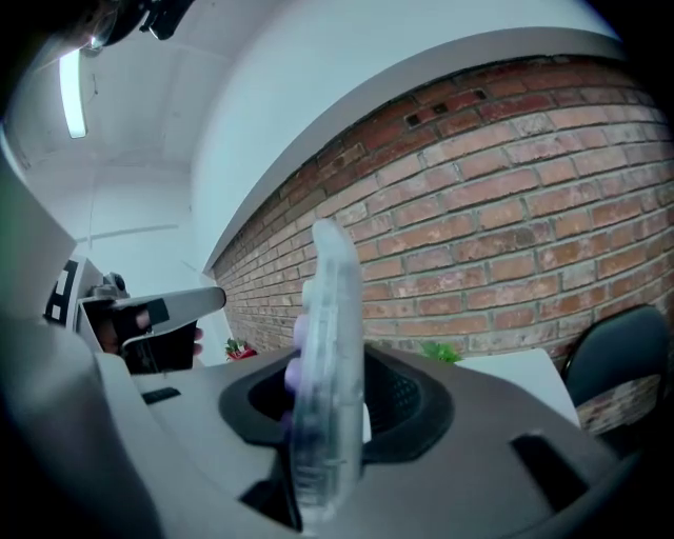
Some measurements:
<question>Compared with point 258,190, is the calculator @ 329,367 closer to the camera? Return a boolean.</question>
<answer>true</answer>
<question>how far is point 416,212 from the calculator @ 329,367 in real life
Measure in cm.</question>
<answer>38.0 cm</answer>
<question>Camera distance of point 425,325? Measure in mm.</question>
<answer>371 mm</answer>
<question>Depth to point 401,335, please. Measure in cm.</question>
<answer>41.5 cm</answer>
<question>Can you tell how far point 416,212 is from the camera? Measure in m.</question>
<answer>0.344 m</answer>
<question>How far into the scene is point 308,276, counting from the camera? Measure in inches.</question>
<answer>24.0 in</answer>
